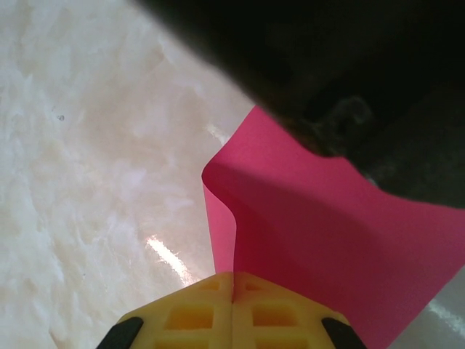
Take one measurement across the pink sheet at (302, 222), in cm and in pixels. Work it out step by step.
Physical size ≈ 10.0 cm
Edges: (203, 173), (439, 290)
Size in pixels = √((439 − 203)² + (290 − 173)²) = 263 px
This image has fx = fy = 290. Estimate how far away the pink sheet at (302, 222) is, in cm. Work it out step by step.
Distance from the camera = focal length × physical size ÷ size in pixels = 290 × 10.0 ÷ 263 = 11.0 cm
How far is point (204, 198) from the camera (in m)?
0.13
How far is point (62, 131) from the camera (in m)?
0.17
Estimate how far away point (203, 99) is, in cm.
13.9
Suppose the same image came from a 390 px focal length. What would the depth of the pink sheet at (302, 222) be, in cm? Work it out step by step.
Distance from the camera = focal length × physical size ÷ size in pixels = 390 × 10.0 ÷ 263 = 14.8 cm
